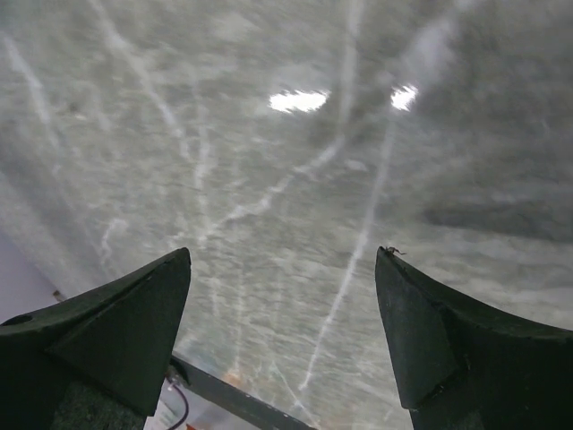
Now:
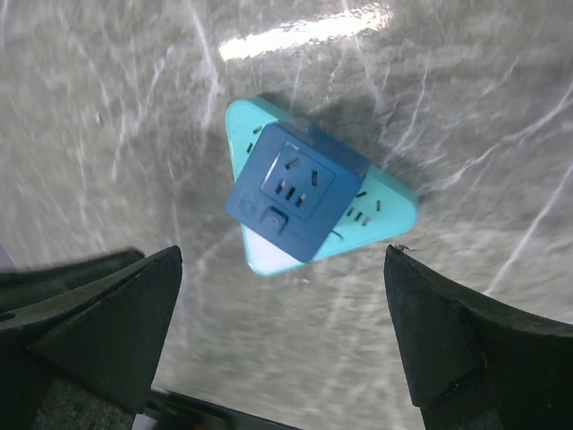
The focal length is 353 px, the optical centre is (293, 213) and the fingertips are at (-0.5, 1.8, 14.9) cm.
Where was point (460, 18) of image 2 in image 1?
[201, 17]
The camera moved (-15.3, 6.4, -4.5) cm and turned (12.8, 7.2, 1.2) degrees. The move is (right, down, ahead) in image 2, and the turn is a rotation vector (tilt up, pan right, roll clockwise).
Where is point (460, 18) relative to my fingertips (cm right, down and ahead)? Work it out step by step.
Match in image 1: (201, 17)
Lens distortion: small
With the camera's turn undone = (201, 17) rotated by (-12.8, -7.2, -1.2) degrees = (159, 107)
Parallax in x = 159 − 460 = -301 px
Pixels from centre = 159 − 293 = -134 px
Depth = (focal length × move right − pixels from centre × move ahead) / parallax = (353 × (-15.3) − (-134) × (-4.5)) / (-301) = (-5400.9 − 603) / (-301) = -6003.9 / (-301) = 19.9 cm
Right of the camera ≈ 9.6 cm
Down from the camera ≈ -11.1 cm
Offset = (right, down, depth) − fingertips = (9.6, -11.1, 19.9) − (-0.5, 1.8, 14.9) = (10.1, -12.9, 5.0) cm
Between the fingers? no
